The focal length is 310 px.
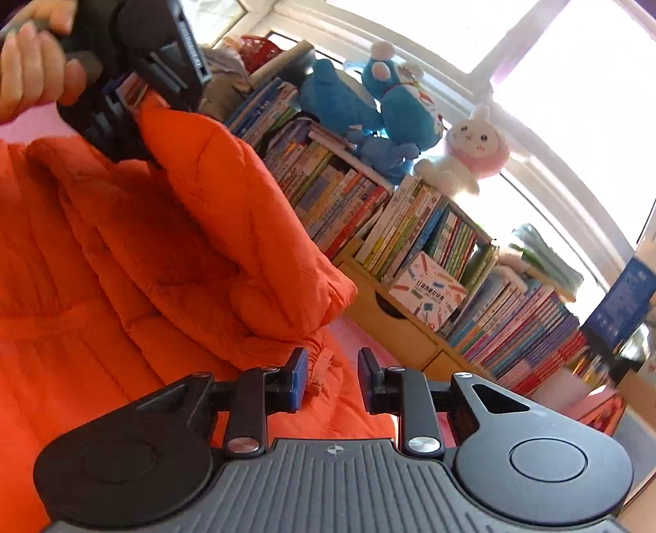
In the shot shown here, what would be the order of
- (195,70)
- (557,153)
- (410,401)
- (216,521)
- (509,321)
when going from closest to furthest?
(216,521) < (410,401) < (195,70) < (509,321) < (557,153)

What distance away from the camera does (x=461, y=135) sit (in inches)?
22.44

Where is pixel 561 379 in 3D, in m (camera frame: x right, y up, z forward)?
(0.452, -0.194, 0.469)

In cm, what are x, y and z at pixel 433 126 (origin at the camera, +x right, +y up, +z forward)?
(19.0, 30.1, 52.0)

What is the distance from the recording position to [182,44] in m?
0.130

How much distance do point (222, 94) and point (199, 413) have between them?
0.645 metres

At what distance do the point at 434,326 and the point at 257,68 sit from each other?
0.657 metres

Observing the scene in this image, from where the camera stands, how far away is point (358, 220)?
53.6cm

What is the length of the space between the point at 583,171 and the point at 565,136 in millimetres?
106

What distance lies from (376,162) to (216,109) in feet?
1.145

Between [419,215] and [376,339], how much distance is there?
0.830ft

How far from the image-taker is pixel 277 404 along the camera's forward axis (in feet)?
0.301

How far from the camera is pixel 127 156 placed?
0.581ft

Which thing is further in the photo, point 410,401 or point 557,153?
point 557,153

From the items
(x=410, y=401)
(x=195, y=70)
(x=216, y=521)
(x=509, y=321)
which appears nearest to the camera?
(x=216, y=521)

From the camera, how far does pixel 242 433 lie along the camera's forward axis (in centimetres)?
6.0

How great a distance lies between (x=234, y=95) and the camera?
1.779 ft

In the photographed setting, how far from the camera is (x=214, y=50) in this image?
1.544ft

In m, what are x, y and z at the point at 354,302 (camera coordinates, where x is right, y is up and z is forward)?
(0.034, -0.036, 0.540)

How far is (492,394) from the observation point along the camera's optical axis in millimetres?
76

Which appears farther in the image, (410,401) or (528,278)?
(528,278)

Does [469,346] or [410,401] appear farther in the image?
[469,346]

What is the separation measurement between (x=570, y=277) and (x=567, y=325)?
0.371 feet
